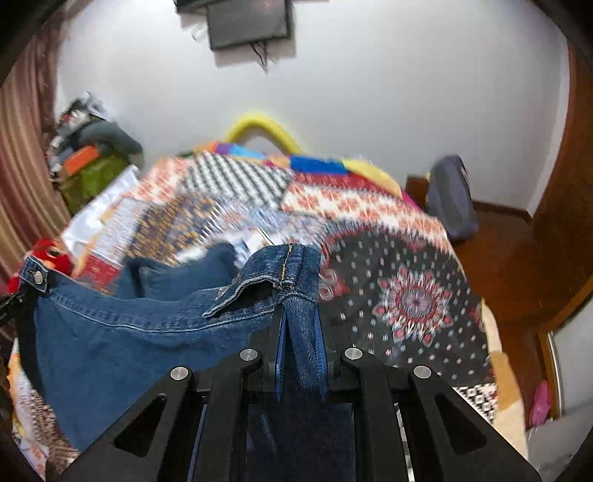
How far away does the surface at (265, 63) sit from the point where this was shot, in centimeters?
84.9 centimeters or so.
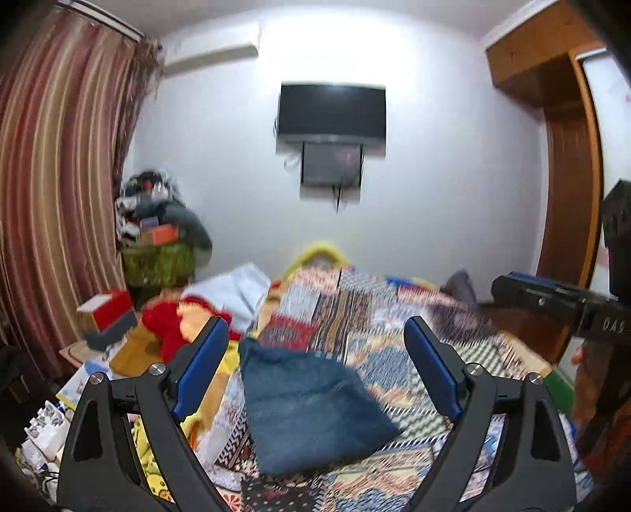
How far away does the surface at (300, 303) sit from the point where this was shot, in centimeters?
82.7 centimeters or so.
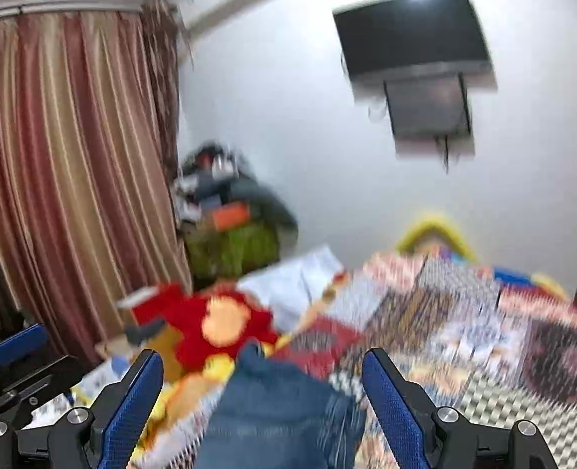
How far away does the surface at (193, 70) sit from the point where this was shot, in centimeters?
208.6 centimeters or so.
